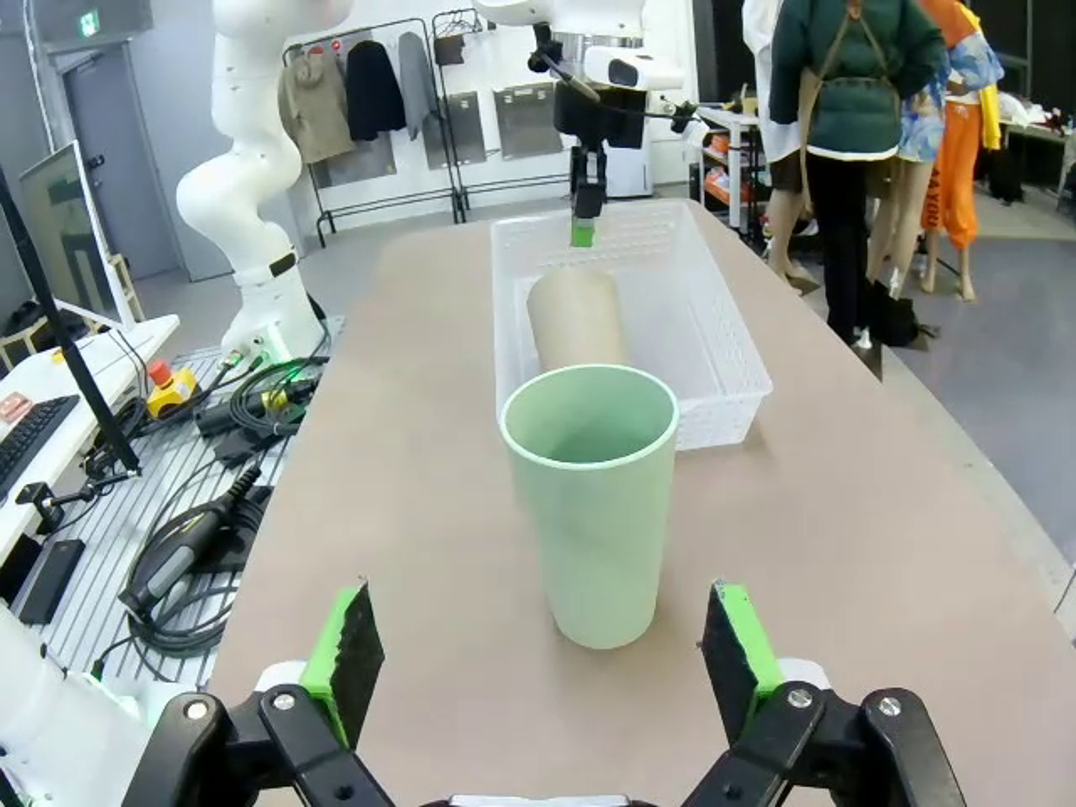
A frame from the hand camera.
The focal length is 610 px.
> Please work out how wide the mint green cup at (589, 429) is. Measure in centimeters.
7.4 centimeters.
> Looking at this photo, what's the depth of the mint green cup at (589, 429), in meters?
0.338 meters.
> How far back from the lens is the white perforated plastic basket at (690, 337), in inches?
24.7 inches.
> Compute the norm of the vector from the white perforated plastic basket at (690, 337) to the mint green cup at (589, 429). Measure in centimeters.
33.0 centimeters.
